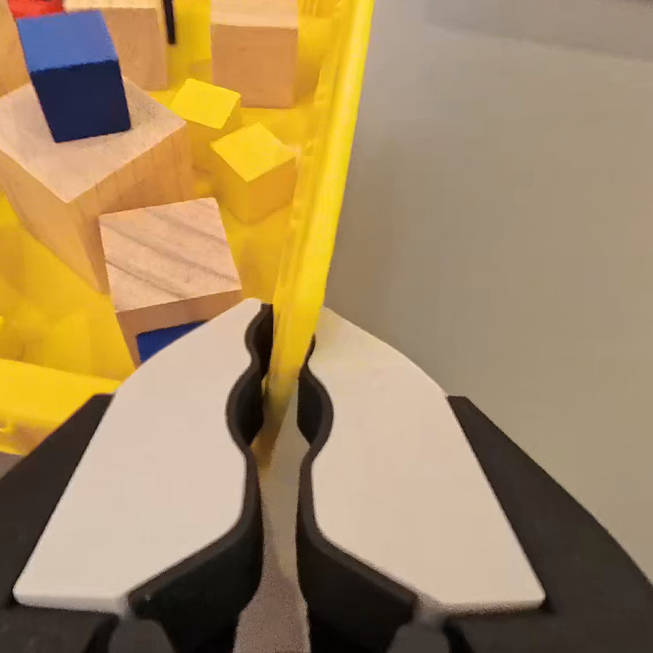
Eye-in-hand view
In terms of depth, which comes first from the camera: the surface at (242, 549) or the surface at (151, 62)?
The surface at (242, 549)
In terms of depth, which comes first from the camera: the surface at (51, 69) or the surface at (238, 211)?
The surface at (51, 69)
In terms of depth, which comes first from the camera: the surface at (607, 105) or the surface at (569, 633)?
The surface at (569, 633)
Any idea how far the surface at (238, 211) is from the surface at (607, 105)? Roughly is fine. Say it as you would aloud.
Twenty centimetres
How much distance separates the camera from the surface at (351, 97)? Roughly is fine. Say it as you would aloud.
Thirteen centimetres
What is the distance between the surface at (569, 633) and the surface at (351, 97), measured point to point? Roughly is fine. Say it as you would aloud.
Eleven centimetres
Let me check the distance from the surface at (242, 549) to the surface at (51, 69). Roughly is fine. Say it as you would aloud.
Fourteen centimetres
